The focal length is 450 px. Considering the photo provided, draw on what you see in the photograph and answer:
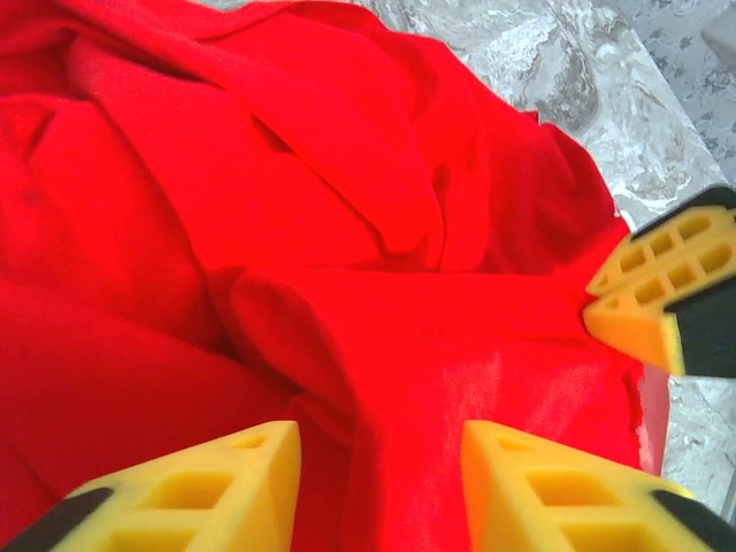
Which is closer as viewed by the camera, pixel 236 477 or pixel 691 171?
pixel 236 477

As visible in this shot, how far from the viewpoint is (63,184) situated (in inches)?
5.45

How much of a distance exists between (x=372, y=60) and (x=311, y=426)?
0.166 metres

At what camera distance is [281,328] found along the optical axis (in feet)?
0.485

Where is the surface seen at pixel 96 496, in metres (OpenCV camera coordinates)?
(-0.039, 0.031, 0.063)

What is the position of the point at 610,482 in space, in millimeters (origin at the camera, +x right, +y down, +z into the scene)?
(35, 30, 65)

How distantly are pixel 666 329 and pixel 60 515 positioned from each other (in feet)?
0.576

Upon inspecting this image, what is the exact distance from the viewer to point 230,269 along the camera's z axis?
146 millimetres

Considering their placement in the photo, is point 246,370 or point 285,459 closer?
point 285,459

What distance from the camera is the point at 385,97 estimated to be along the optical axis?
20.1 cm

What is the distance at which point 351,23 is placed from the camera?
0.241 metres

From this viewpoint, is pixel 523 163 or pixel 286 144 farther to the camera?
pixel 523 163

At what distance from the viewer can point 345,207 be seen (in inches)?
7.14

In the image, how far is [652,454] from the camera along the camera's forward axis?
0.761 ft

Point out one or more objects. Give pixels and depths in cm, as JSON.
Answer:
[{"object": "t-shirt", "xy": [289, 230], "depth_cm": 16.9}]

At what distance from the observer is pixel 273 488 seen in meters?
0.074

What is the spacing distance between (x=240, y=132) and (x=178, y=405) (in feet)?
0.307

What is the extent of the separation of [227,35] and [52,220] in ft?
0.404
